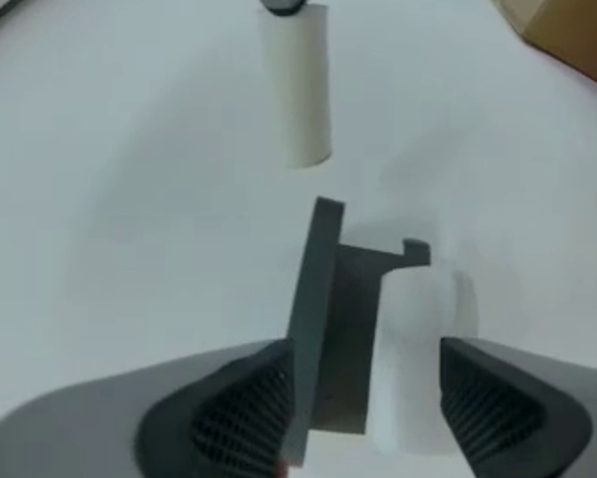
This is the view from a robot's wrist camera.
What's the distance from my viewpoint to point (482, 350)? Approximately 70 mm
Judging from the image, how far is point (175, 233) from point (160, 304)? Approximately 66 mm
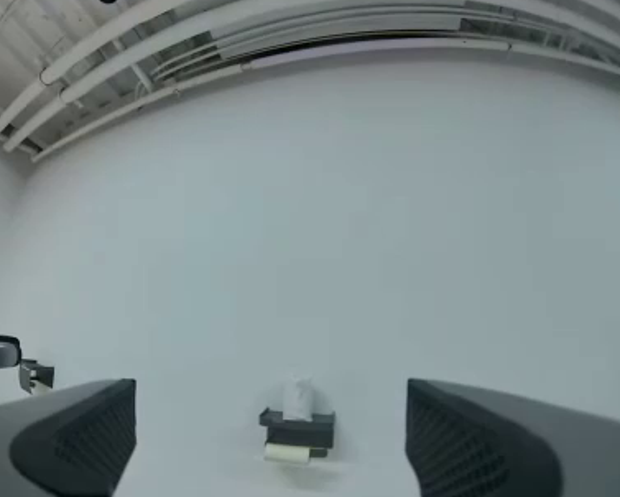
What's the distance from my viewpoint to the holder seen at (300, 427)? Approximately 442 mm
Judging from the image, how far is point (393, 440) from the holder seen at (300, 427)? Approximately 237 mm
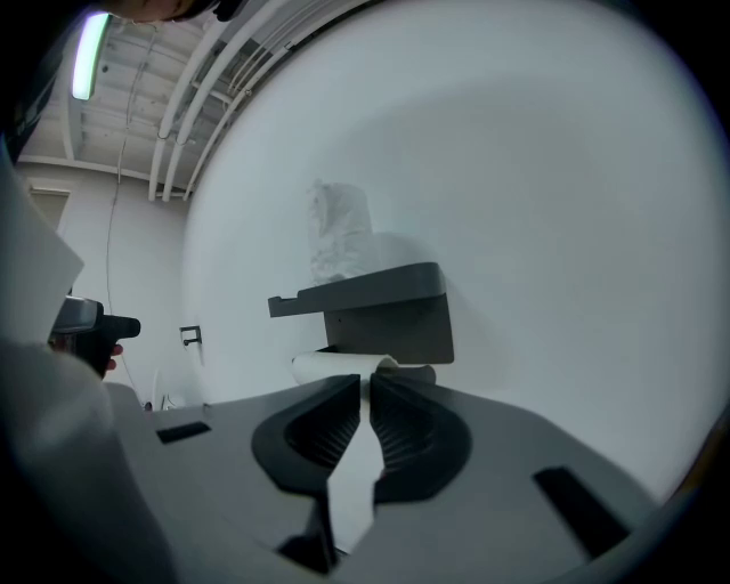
What's the distance from my viewpoint to the new roll seen at (341, 233)? Approximately 136 mm
Judging from the image, how far is point (264, 371) from the new roll seen at (341, 233)? Approximately 377 mm
